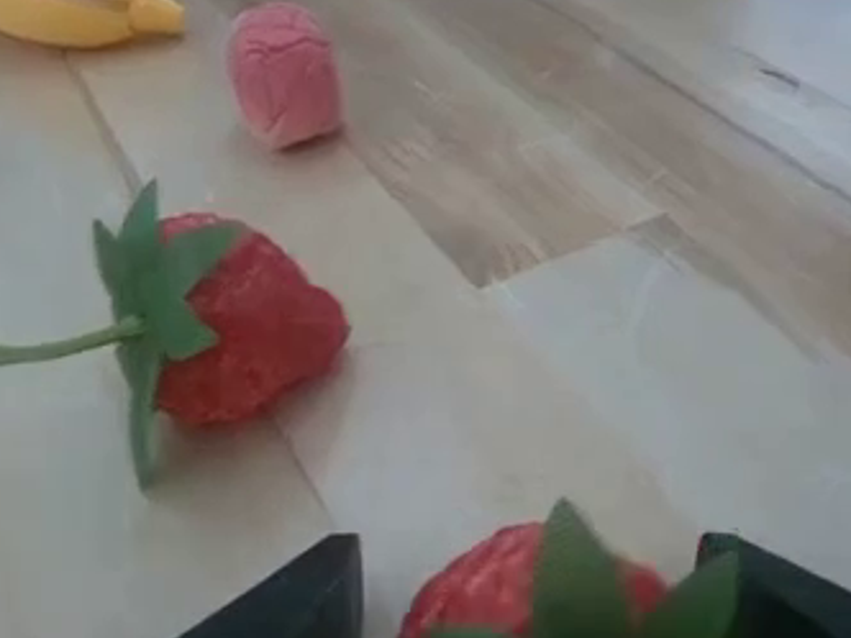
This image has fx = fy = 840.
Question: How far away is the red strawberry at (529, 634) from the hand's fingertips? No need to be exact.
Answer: Roughly 31 millimeters.

